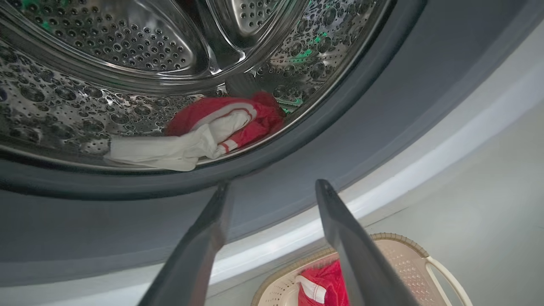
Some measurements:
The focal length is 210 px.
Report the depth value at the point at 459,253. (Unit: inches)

around 15.1 inches

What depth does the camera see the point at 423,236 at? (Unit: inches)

around 15.9 inches

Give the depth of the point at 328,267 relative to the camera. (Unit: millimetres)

around 290 millimetres

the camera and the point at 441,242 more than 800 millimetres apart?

no

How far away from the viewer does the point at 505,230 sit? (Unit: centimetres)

around 39.3 centimetres

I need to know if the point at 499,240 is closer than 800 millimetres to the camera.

yes

